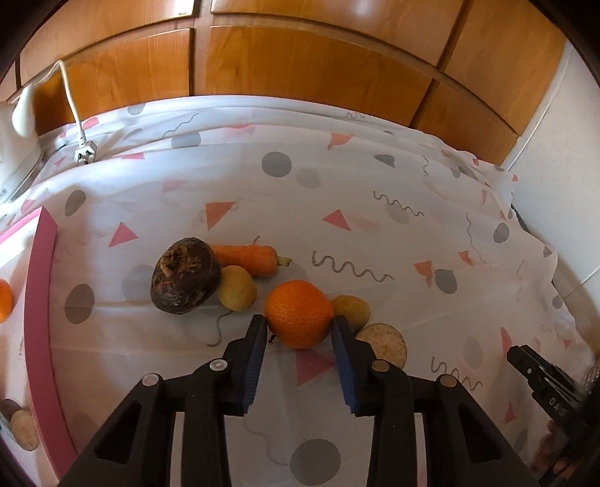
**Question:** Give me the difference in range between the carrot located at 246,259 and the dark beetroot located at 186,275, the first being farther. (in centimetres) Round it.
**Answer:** 3

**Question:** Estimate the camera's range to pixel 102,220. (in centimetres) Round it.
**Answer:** 14

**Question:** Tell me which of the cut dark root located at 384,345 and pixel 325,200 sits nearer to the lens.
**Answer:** cut dark root located at 384,345

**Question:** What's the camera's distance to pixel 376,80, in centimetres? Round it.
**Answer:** 27

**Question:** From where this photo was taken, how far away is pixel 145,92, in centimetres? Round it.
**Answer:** 22

